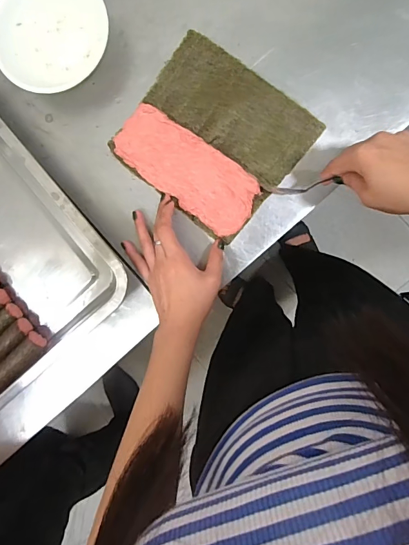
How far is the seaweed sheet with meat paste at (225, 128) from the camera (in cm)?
46.9
